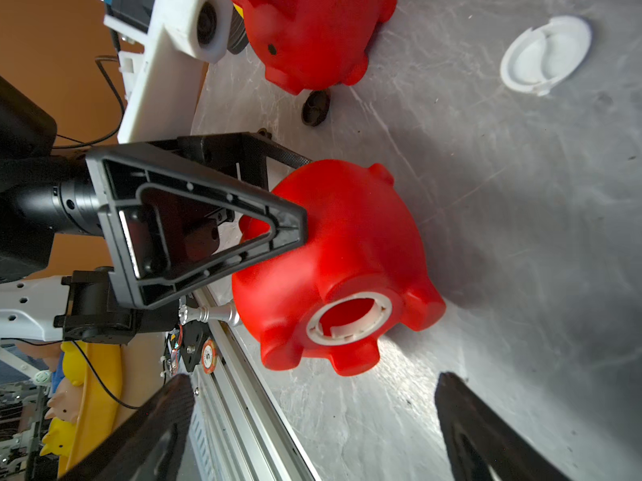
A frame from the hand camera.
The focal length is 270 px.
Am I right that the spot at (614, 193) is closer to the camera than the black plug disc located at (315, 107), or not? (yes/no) yes
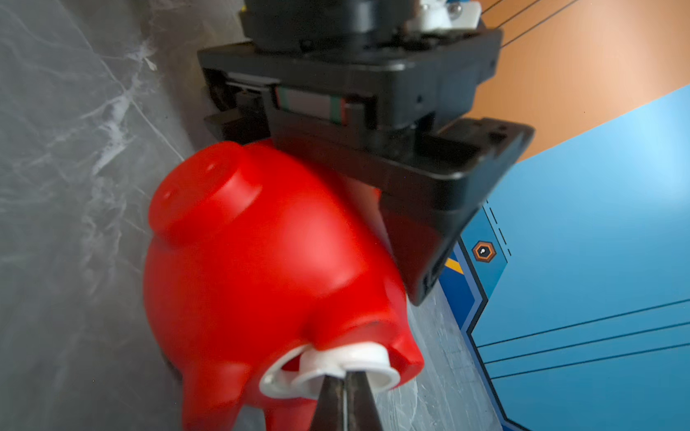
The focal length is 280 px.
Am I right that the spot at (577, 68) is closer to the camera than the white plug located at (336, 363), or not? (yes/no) no
